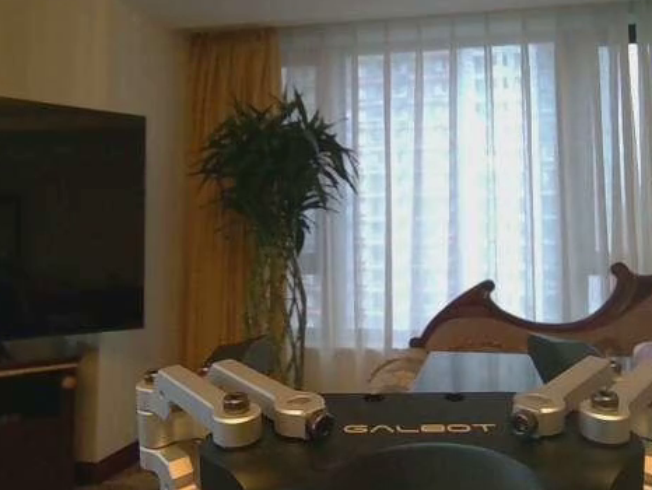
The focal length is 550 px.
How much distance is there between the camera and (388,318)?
3.067m

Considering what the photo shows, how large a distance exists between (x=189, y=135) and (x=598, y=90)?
2.271 m

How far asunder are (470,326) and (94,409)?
1.712 meters

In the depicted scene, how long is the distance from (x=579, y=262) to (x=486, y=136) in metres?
0.838

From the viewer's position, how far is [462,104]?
2968 millimetres

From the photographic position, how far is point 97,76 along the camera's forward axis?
2.551m

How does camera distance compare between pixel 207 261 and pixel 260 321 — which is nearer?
pixel 260 321

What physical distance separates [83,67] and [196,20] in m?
0.658

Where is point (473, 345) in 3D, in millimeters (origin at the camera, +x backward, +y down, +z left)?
(-2161, 395, -586)

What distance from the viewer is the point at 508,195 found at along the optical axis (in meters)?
2.903

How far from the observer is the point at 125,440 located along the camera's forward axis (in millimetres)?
2767

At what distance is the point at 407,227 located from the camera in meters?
3.045

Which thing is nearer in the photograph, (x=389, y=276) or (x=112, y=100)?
(x=112, y=100)

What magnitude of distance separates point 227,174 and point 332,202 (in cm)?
88.6

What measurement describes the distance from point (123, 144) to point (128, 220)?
1.061 feet

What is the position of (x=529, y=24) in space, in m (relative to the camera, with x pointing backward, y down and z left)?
(-2.871, -1.207, -1.113)

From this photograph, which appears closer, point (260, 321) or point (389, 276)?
point (260, 321)

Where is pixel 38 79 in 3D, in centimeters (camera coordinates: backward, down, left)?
(-263.1, -77.4, 133.1)

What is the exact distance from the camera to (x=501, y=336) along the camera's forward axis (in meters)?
2.296

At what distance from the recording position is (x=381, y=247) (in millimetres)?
3086

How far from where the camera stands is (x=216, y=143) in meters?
2.391
